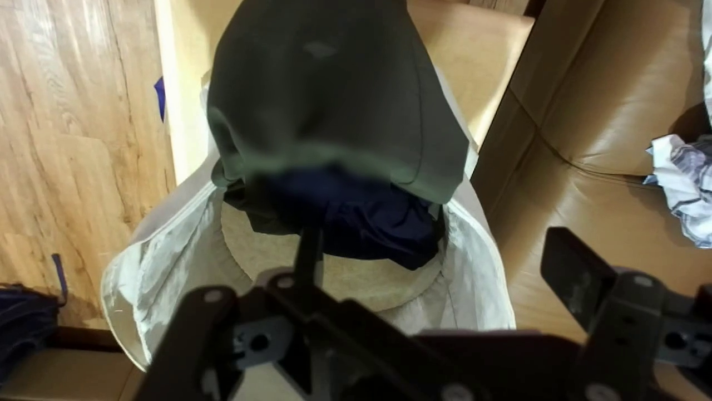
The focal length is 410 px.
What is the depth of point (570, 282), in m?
0.140
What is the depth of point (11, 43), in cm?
101.9
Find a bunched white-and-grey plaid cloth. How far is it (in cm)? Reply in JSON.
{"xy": [692, 184], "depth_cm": 63.1}
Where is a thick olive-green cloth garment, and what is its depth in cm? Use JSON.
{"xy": [339, 100], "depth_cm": 23.1}
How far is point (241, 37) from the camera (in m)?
0.236
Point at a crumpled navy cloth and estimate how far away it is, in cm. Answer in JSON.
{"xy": [384, 228], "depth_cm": 59.4}
